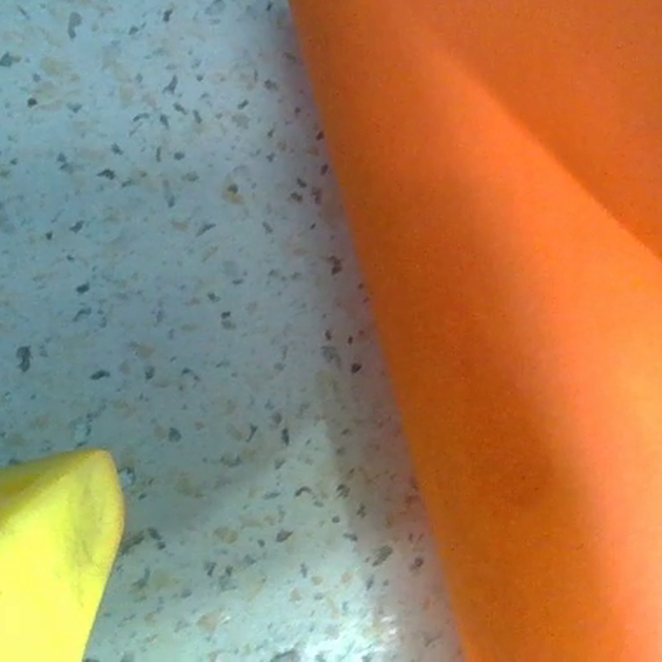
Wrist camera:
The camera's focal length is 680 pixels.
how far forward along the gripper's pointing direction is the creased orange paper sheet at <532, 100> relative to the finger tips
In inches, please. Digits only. 2.6
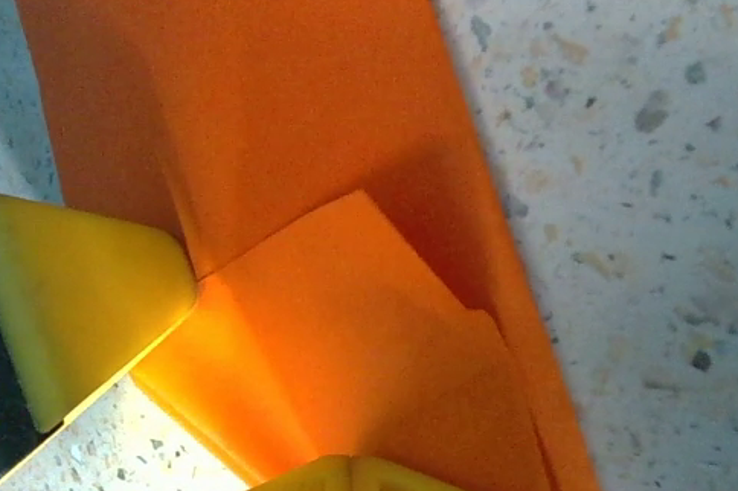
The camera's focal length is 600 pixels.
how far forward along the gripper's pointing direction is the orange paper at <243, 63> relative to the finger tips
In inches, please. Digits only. 1.4
